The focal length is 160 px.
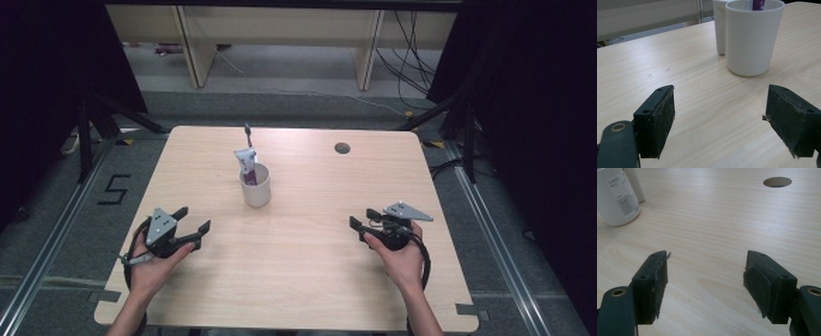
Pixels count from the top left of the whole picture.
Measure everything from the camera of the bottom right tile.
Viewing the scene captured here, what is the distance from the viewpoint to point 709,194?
0.325m

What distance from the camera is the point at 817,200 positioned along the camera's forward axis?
26.2cm

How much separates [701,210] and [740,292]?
0.171 meters

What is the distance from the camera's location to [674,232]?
24.9 cm

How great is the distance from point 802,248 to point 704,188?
0.238 metres

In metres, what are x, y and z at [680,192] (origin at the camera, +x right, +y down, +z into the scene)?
(-0.065, -0.134, 0.353)

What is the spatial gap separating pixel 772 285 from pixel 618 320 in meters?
0.065

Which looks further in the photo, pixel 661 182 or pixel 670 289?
pixel 661 182

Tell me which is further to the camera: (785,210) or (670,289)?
(785,210)

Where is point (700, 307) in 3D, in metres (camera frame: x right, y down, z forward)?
(-0.009, 0.054, 0.157)

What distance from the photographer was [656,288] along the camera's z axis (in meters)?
0.072

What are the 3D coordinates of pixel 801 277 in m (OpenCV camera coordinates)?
(0.092, 0.026, 0.169)

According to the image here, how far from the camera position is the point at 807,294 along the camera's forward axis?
6.8cm

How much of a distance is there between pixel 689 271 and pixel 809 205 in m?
0.205

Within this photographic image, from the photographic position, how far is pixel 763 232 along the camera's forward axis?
22.4 centimetres

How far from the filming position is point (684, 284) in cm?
17.8

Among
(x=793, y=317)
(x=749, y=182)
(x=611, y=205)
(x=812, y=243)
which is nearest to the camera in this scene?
(x=793, y=317)

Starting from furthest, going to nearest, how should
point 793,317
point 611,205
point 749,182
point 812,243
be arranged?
1. point 749,182
2. point 611,205
3. point 812,243
4. point 793,317

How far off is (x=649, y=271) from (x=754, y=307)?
0.114 metres

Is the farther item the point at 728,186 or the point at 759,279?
the point at 728,186

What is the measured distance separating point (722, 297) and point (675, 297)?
0.049 meters

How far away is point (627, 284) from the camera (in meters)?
0.186

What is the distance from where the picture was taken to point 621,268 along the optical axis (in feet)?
0.673
